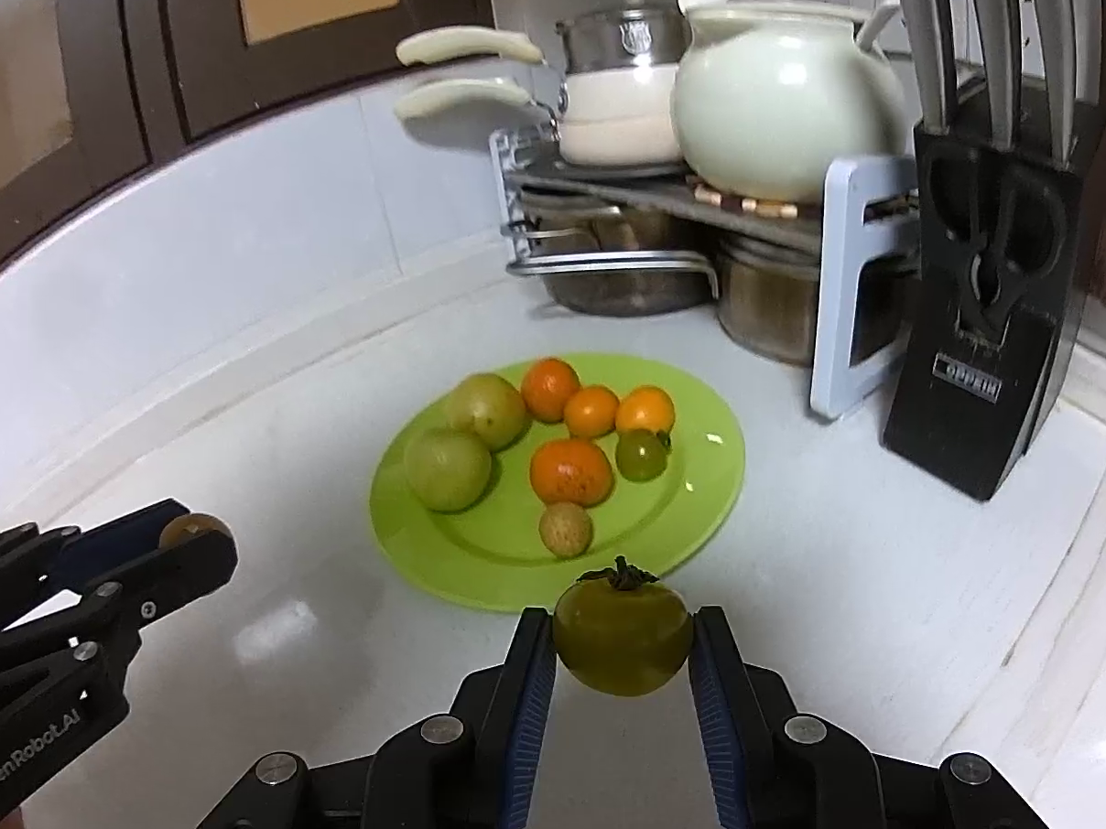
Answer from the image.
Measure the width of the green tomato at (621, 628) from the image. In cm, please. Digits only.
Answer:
2.8
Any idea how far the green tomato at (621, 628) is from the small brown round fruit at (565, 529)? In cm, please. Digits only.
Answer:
16.4
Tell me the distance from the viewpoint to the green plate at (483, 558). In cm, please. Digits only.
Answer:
27.9
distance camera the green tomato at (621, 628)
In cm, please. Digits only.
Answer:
10.8
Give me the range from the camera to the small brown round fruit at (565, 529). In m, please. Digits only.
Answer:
0.269
